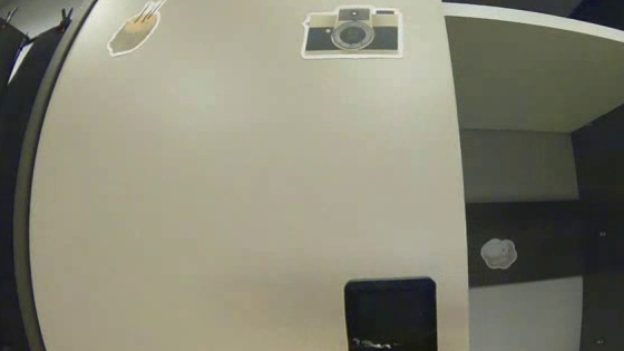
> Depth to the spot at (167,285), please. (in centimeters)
About 15.6 centimeters
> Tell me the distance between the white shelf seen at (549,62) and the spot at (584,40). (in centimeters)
About 4.6 centimeters
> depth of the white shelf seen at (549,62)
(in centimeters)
About 23.5 centimeters
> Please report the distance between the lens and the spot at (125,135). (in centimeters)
About 18.2 centimeters
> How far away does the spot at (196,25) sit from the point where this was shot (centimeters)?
About 19.4 centimeters
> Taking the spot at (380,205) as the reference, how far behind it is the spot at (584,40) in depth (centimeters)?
About 4.6 centimeters
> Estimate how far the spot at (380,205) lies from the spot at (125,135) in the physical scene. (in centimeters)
About 14.6 centimeters
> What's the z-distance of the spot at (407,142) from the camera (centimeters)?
About 14.8 centimeters
